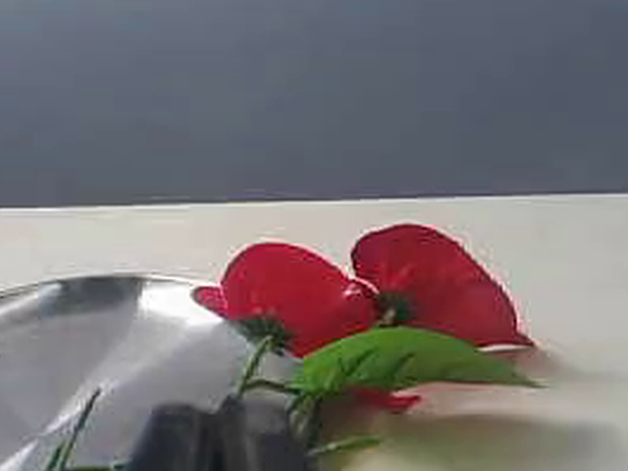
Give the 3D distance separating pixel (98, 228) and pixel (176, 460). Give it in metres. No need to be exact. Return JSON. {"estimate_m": 0.60}
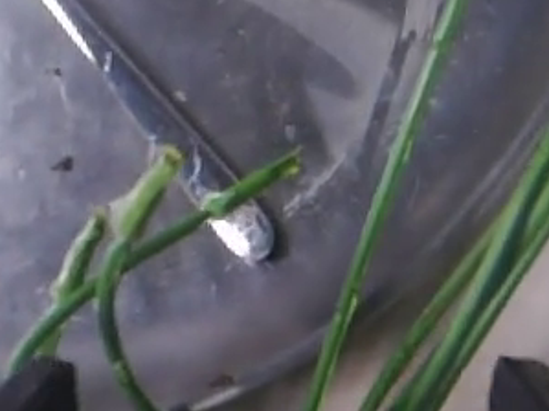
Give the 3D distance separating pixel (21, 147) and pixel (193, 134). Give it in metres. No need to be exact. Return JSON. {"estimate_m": 0.04}
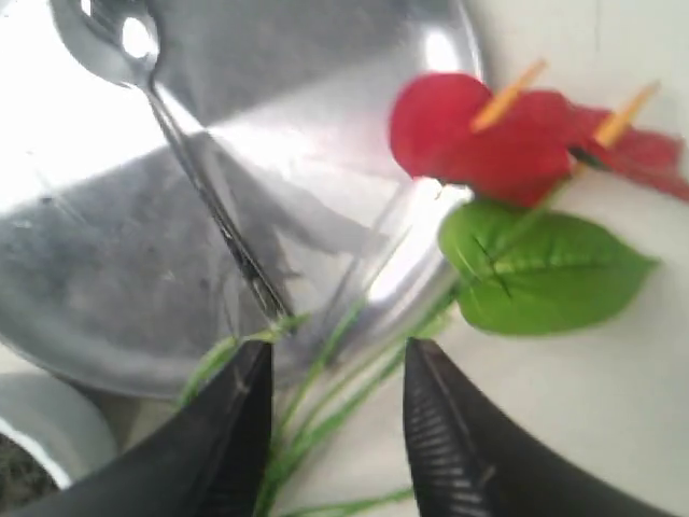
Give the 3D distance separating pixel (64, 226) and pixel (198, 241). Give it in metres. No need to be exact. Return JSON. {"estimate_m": 0.06}
